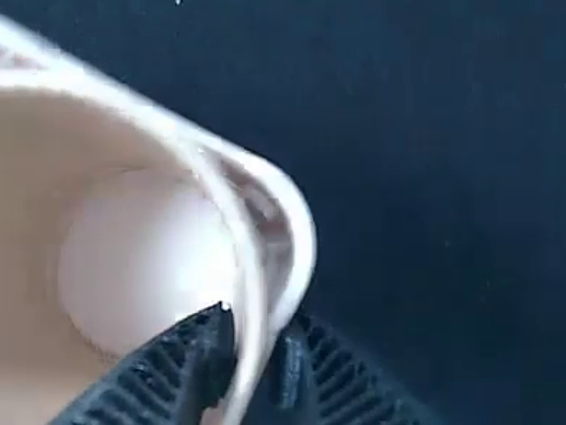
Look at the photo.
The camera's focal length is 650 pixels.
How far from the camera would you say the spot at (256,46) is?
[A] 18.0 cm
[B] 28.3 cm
B
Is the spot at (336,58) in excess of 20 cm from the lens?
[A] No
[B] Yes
B
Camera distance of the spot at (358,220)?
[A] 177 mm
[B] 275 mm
B
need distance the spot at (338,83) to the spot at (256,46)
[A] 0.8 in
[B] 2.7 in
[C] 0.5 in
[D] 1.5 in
D
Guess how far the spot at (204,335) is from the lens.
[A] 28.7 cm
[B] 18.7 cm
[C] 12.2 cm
C
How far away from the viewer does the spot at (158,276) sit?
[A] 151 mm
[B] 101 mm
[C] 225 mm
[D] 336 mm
C
